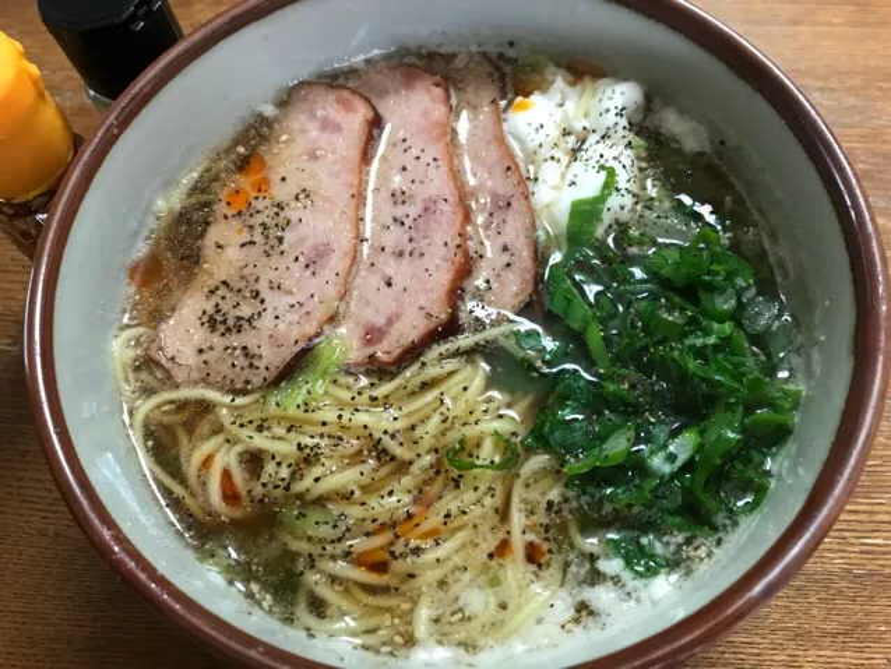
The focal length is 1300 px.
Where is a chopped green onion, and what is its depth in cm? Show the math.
Location: (590, 212)
Opposite edges: (570, 250), (613, 168)
Apparent size = sqrt((613 - 570)^2 + (250 - 168)^2) = 93 px
True size ≈ 2.1 cm
Distance = focal length * true size / apparent size = 1300 * 2.1 / 93 = 29.4 cm
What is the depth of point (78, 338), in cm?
26.9
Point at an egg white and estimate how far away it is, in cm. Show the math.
Location: (578, 147)
Opposite edges: (563, 239), (583, 78)
Apparent size = sqrt((583 - 563)^2 + (239 - 78)^2) = 162 px
True size ≈ 3.7 cm
Distance = focal length * true size / apparent size = 1300 * 3.7 / 162 = 29.7 cm
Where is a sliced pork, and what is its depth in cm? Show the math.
Location: (274, 246)
Opposite edges: (210, 386), (349, 90)
Apparent size = sqrt((349 - 210)^2 + (386 - 90)^2) = 327 px
True size ≈ 7.4 cm
Distance = focal length * true size / apparent size = 1300 * 7.4 / 327 = 29.4 cm
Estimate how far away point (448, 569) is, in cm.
26.7
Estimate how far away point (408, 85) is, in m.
0.310
